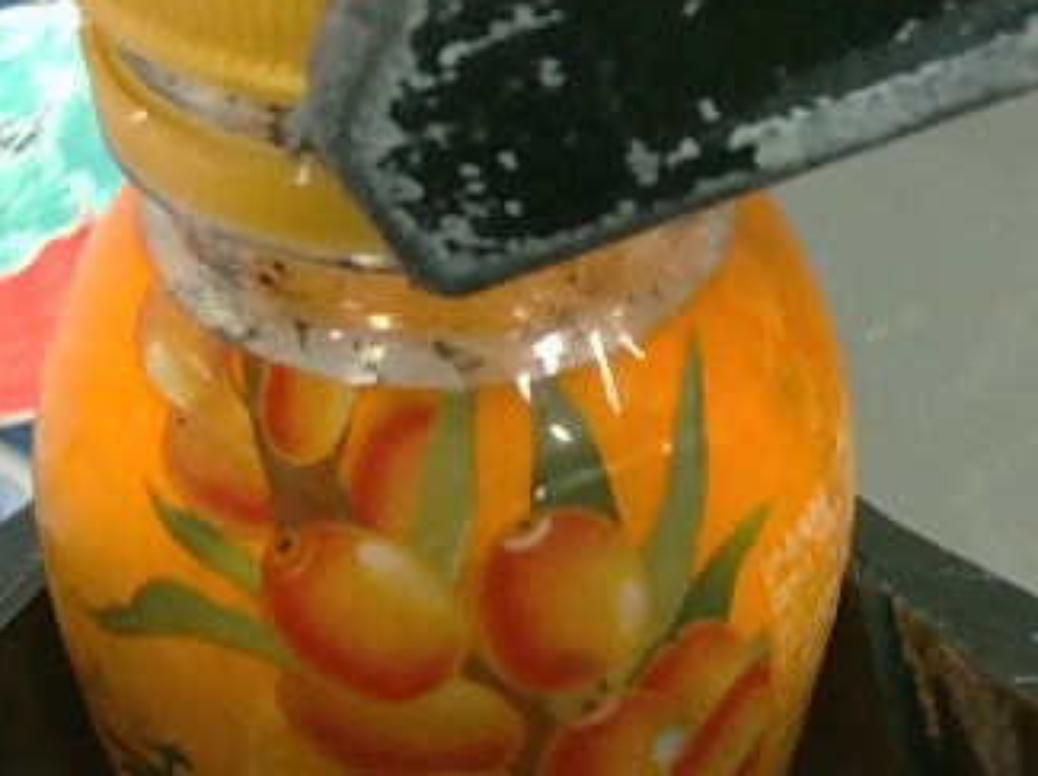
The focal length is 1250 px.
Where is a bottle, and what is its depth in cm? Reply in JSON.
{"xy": [445, 592], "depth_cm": 7.2}
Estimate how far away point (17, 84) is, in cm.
65.3
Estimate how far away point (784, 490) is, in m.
0.079
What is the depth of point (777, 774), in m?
0.097
